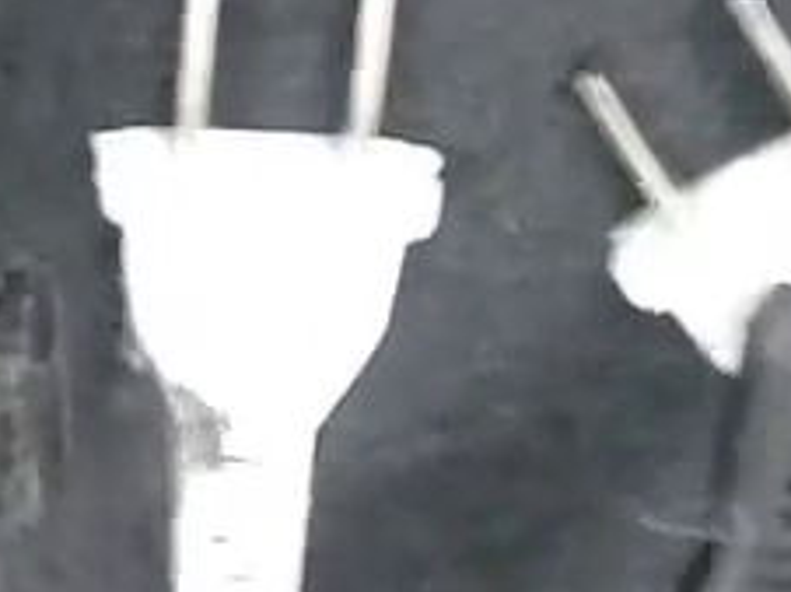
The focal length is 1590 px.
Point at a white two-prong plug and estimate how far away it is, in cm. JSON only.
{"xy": [264, 239], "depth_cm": 11.5}
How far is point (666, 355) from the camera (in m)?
0.122
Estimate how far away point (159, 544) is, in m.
0.134
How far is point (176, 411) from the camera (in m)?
0.123
